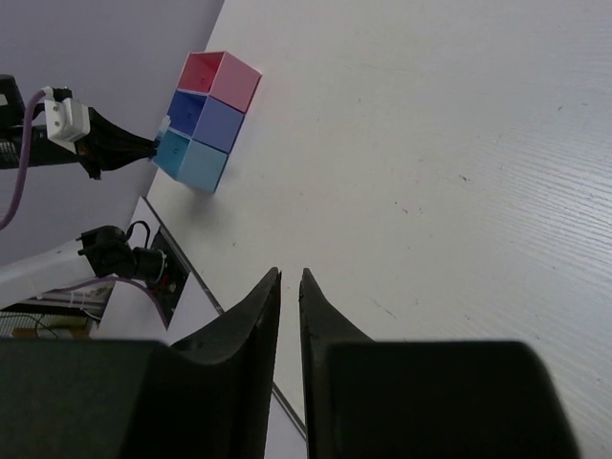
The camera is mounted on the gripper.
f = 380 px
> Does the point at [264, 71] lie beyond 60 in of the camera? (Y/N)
N
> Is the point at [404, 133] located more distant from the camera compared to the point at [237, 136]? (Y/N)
N
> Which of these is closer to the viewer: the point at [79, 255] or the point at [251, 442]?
the point at [251, 442]
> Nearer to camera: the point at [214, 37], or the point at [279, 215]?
the point at [279, 215]
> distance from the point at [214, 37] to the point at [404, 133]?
25 in
